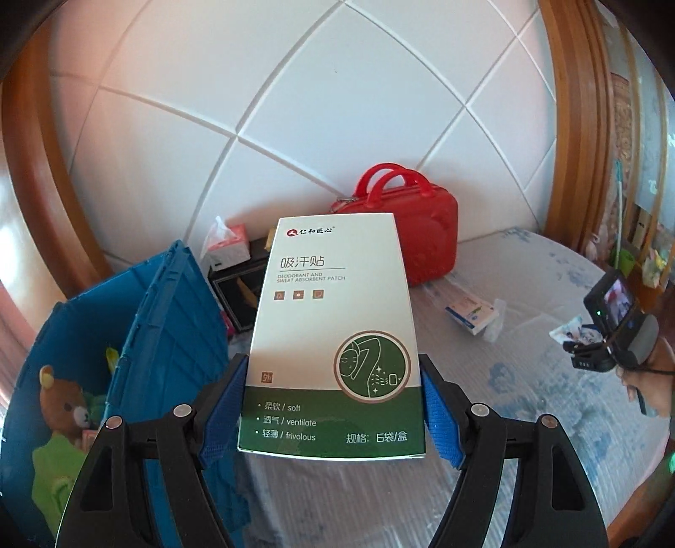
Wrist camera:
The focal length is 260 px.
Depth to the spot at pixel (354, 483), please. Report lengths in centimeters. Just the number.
32.0
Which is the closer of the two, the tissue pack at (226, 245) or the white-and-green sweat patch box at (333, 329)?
white-and-green sweat patch box
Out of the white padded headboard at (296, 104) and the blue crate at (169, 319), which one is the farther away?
white padded headboard
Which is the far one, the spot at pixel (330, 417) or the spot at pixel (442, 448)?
spot at pixel (330, 417)
